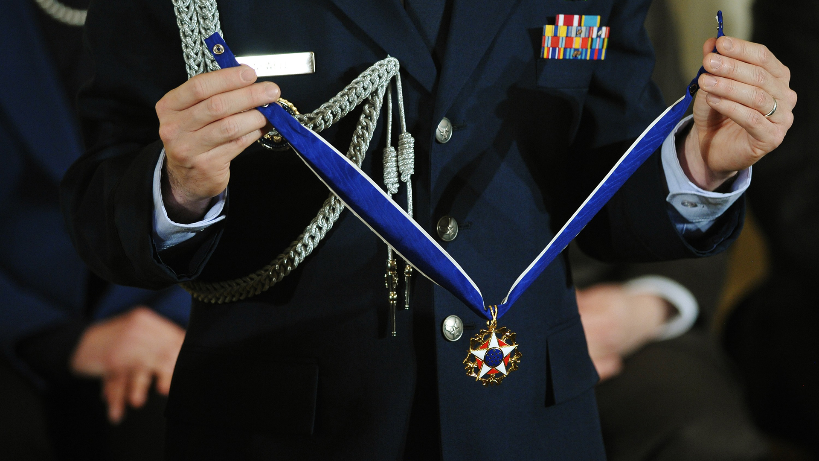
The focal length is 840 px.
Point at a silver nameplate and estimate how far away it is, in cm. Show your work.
Location: (280, 63)
Edges: (239, 63), (315, 63)
Size in pixels = 315 - 239 = 76 px
Real size ≈ 6.7 cm
Distance = focal length · real size / size in pixels = 840 · 6.7 / 76 = 74.1 cm
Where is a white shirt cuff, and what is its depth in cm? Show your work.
Location: (692, 194)
Edges: (663, 141), (715, 219)
Size in pixels = √((715 - 663)² + (219 - 141)²) = 94 px
Real size ≈ 9.3 cm
Distance = focal length · real size / size in pixels = 840 · 9.3 / 94 = 83.1 cm
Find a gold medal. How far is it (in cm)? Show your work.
Location: (492, 353)
Edges: (485, 385), (497, 307)
Size in pixels = √((497 - 485)² + (385 - 307)²) = 79 px
Real size ≈ 7.1 cm
Distance = focal length · real size / size in pixels = 840 · 7.1 / 79 = 75.5 cm
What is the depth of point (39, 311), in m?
1.070
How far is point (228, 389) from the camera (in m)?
0.775
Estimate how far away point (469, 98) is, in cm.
76.8
